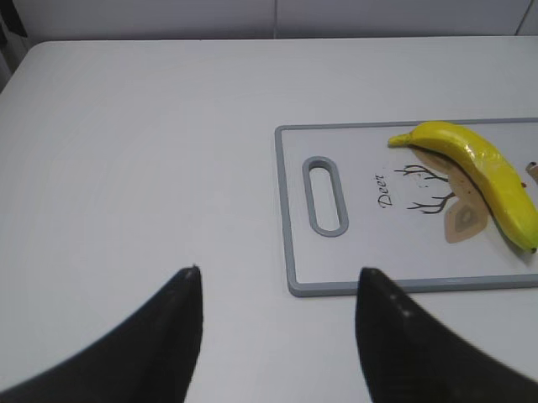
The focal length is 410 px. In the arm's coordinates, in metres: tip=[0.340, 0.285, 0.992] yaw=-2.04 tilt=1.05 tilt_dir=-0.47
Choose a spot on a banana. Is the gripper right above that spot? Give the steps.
Banana: pixel (477, 155)
Spot straight below the gripper: below the picture
Gap right in the picture ~ 0.214 m
Gap up in the picture ~ 0.259 m
Picture right, in the arm's axes = (cos(yaw), sin(yaw)) = (cos(-2.04), sin(-2.04)) = (-0.452, -0.892)
Picture up, in the arm's axes = (-sin(yaw), cos(yaw)) = (0.892, -0.452)
Move = gap right * picture right + gap up * picture up = 0.214 * (-0.452, -0.892) + 0.259 * (0.892, -0.452) = (0.134, -0.308) m
Target = tip + move = (0.340, 0.285) + (0.134, -0.308) = (0.474, -0.023) m
Distance to move = sqrt(0.134**2 + (-0.308)**2) = 0.336 m
Lined up (within 0.02 m)? 0.336 >= 0.02, so no
